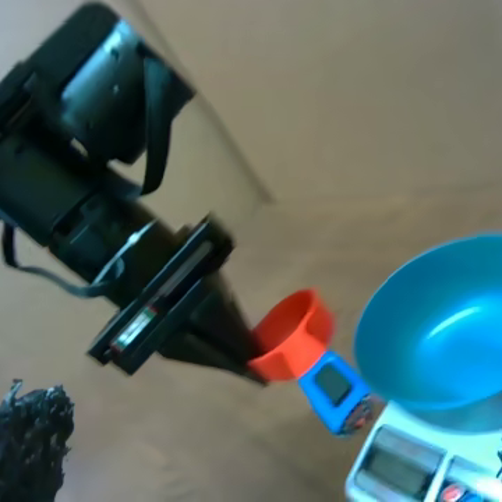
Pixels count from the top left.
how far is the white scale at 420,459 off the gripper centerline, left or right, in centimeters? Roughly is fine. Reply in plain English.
To line the gripper up with the white scale at 420,459, it needs to move 10 centimeters to the right.
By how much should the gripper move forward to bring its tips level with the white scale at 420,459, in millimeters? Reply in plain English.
Only counting the approach direction, the white scale at 420,459 is forward of the fingertip plane by 180 millimeters.
